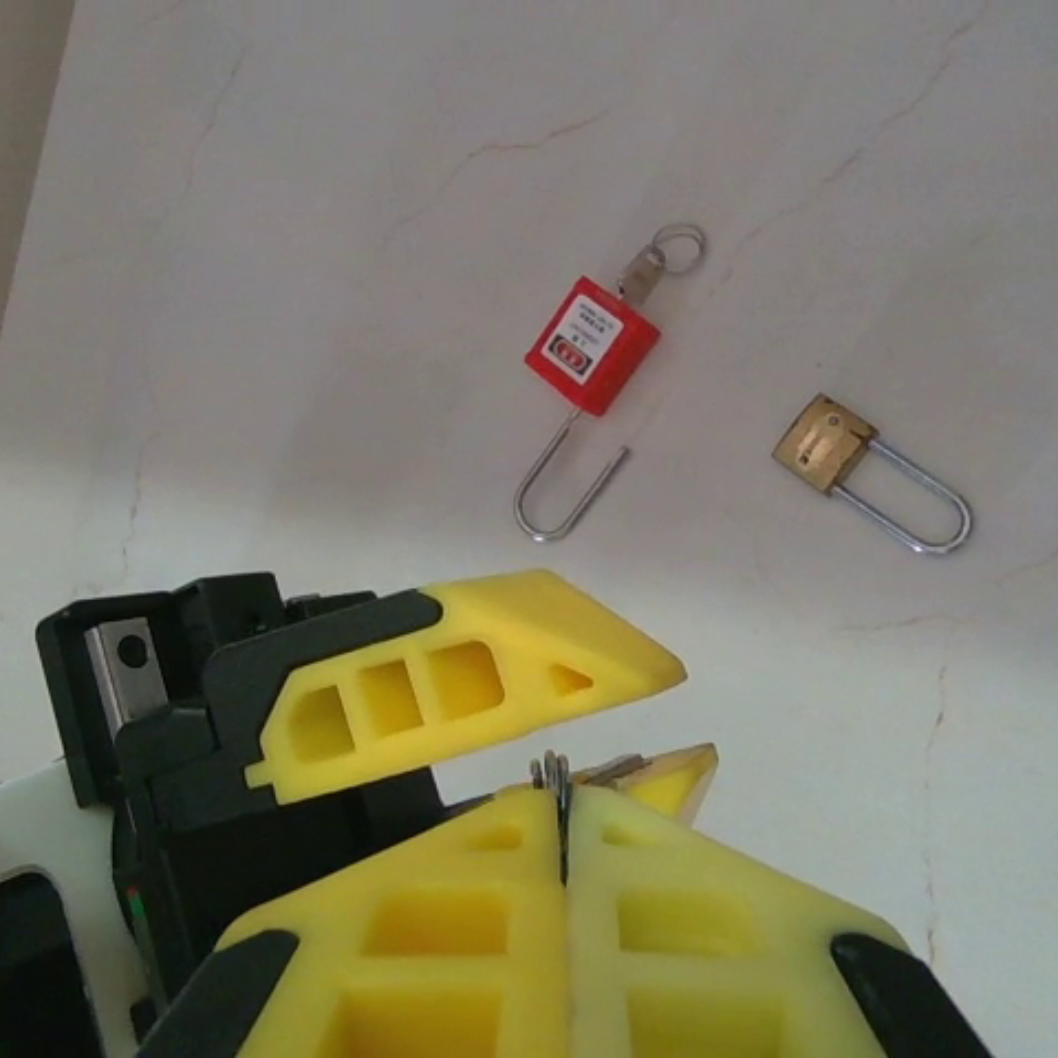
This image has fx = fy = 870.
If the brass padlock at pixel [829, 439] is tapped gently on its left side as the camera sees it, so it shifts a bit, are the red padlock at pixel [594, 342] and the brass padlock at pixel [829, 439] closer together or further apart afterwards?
further apart
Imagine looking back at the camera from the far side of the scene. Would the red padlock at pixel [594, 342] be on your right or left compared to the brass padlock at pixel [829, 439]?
right
